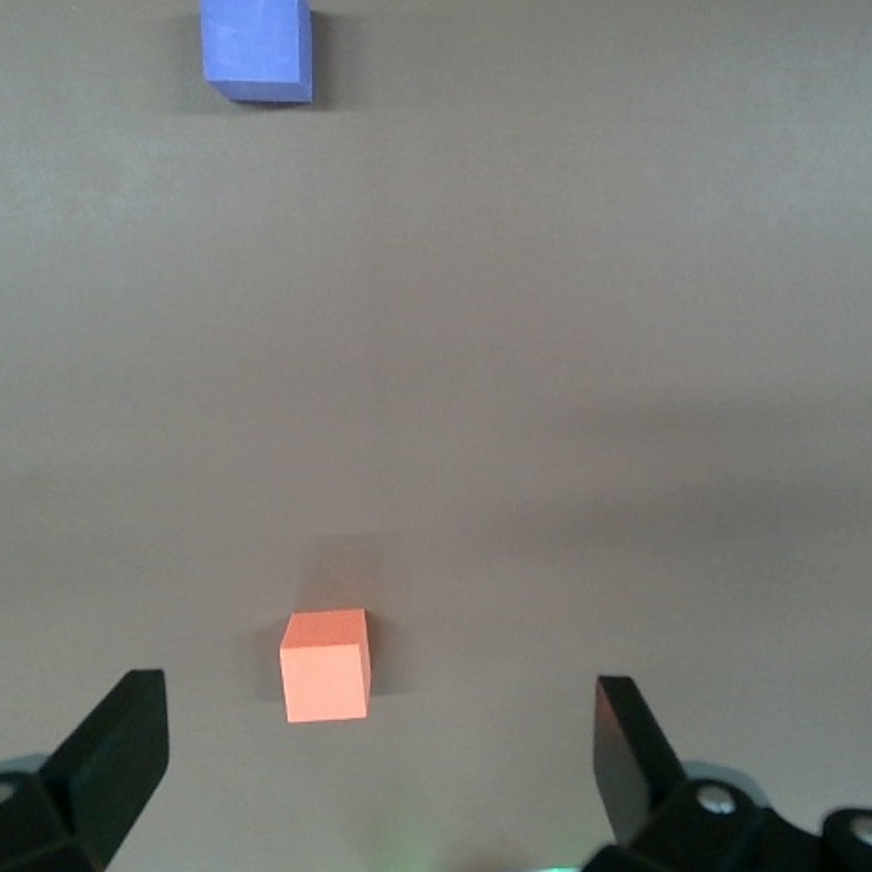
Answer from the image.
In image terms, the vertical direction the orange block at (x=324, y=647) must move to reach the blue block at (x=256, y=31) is up.
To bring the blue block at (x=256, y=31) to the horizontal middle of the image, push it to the right.
